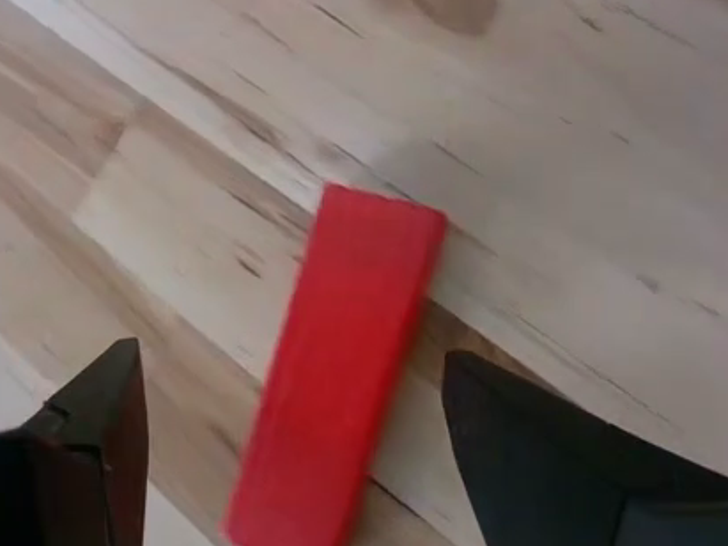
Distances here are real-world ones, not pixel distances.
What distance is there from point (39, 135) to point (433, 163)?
12.2 centimetres

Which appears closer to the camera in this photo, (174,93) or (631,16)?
(631,16)

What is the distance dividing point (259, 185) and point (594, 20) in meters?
0.089

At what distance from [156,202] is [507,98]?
0.317 feet

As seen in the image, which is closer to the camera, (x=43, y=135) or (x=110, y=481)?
(x=110, y=481)

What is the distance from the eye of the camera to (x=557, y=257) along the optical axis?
137mm

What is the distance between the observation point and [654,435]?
5.13 inches

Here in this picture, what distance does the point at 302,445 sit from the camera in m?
0.131

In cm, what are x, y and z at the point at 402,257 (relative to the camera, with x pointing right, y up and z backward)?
(0.8, 0.3, -12.8)

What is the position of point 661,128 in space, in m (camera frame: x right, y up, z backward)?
(0.064, 0.032, -0.134)

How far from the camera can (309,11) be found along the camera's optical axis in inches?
6.01

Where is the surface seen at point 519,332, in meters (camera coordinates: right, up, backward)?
(0.035, -0.014, -0.137)

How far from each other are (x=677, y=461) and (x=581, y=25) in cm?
10.5

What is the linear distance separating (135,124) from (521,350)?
0.122 m

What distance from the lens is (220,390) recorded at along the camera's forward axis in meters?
0.151

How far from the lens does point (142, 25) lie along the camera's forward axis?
0.163 meters

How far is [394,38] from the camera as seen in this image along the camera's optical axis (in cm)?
14.8

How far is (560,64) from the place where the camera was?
139 millimetres

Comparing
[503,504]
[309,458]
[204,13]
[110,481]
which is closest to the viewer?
[110,481]

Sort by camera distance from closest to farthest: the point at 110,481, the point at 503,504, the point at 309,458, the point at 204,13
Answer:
the point at 110,481, the point at 503,504, the point at 309,458, the point at 204,13

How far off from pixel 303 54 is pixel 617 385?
0.364ft

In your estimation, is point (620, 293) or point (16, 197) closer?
point (620, 293)

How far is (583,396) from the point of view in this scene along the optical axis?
0.438 feet
